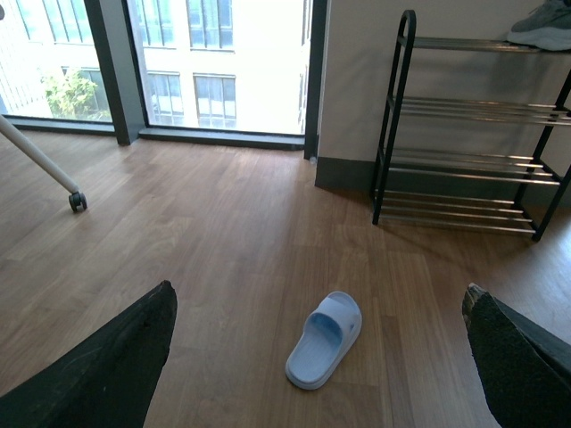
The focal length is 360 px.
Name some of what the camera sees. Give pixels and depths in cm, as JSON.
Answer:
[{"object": "castor wheel", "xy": [77, 201], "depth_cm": 109.2}, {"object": "slide", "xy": [326, 339], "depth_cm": 66.5}]

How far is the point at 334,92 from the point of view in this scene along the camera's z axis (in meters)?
1.07

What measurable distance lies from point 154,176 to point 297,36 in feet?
2.59

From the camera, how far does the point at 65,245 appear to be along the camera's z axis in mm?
951

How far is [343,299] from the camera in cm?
70.5

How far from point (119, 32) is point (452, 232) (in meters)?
1.43

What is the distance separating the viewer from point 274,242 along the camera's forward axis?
0.95 m

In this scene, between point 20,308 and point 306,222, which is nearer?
point 20,308

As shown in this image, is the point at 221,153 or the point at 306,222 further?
the point at 221,153

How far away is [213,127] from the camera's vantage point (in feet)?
5.52

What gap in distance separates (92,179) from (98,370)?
1408 millimetres

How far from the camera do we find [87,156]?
4.827 ft

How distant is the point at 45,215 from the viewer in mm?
1087

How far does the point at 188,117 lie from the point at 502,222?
1.35 m

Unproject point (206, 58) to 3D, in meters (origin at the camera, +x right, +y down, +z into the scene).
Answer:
(-0.339, -0.692, 1.529)

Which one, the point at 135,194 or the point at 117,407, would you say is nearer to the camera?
the point at 117,407

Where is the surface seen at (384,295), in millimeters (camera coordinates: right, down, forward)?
(221, 170, 784)

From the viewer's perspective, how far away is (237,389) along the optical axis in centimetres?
60.8
